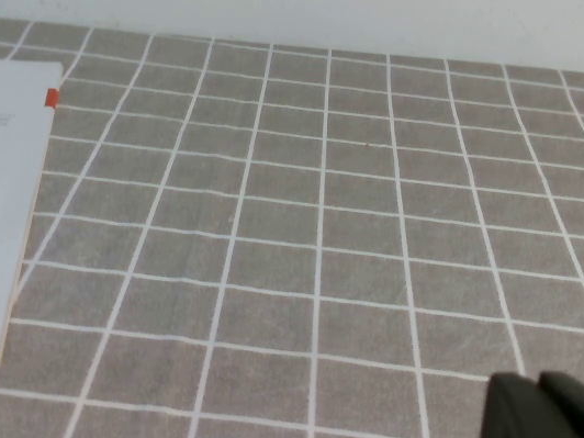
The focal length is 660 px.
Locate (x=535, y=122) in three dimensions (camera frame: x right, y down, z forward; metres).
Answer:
(0.182, -0.072, 0.514)

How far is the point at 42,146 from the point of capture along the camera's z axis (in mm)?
421

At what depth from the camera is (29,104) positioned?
0.46 m

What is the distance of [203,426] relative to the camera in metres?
0.28

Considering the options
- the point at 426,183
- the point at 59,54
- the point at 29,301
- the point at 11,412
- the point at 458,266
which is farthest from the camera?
the point at 59,54

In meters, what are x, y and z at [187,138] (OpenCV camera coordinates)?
(-0.071, -0.054, 0.449)

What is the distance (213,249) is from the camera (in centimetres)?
36.6

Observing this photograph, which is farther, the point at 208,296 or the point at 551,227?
the point at 551,227

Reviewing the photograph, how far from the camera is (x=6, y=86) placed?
1.550 ft

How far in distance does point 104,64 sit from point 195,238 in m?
0.21

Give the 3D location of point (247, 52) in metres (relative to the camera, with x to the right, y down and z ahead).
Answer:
(-0.037, -0.138, 0.557)

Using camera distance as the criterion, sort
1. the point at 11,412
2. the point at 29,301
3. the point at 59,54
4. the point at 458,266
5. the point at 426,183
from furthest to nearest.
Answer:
the point at 59,54 → the point at 426,183 → the point at 458,266 → the point at 29,301 → the point at 11,412

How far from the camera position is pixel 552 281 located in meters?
0.38

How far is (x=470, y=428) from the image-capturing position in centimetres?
29.2

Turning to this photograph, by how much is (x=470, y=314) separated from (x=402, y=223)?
0.250ft

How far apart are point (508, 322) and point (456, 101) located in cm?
23.2

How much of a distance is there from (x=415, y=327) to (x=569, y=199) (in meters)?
0.17

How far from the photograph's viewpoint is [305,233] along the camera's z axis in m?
0.39

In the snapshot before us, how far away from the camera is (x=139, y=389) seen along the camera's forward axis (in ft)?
0.95

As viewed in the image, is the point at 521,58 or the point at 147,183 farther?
the point at 521,58

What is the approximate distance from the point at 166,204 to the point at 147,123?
0.09 meters

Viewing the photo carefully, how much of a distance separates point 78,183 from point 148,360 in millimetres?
144
